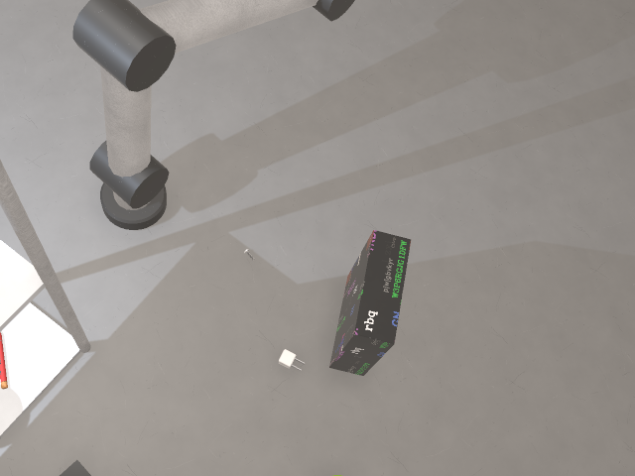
Q1. Distance of the plug located at (289,359) from the lens in m? Roughly is fine.
A1. 1.2 m

Q2. What depth does the camera see the point at (86,346) at in m? Roughly is fine.
A2. 1.1 m

Q3. Does the box located at (371,303) lie farther from the camera than the point at (527,419)?
A3. no

Q4. Distance of the point at (397,289) from the lens in m? Roughly is fine.
A4. 1.1 m

Q5. Based on this photo, what's the distance between the box located at (371,303) and the plug located at (289,359) in m? Roughly is fine.
A5. 0.2 m

Q6. distance from camera to the point at (527,244) in m? Roughly is fine.
A6. 1.4 m

Q7. Tell me if the point at (417,286) is beyond 0.9 m from the camera.
A7. yes

Q8. what depth is the point at (505,264) at
Give it in m. Roughly is fine.
A8. 1.3 m

